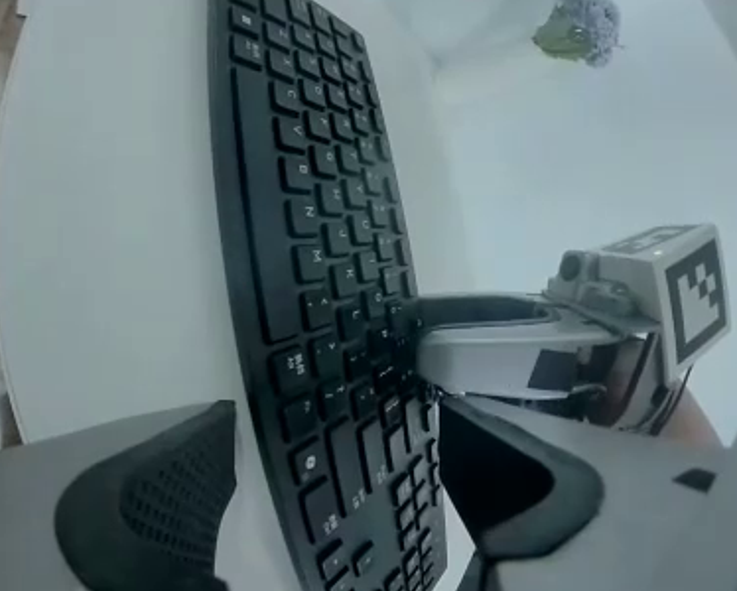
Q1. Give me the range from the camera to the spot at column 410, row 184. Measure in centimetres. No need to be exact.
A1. 26

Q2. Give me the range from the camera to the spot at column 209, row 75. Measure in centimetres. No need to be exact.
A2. 9

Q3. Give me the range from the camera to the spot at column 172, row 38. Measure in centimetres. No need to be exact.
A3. 8

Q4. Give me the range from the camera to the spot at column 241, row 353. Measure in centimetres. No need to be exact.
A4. 10

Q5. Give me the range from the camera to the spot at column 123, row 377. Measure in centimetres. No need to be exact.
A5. 7

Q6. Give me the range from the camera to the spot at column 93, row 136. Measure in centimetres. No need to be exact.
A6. 6

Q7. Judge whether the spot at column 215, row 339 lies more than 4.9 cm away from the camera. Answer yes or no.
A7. yes

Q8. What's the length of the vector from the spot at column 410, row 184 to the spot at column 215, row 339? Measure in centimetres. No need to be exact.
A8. 22

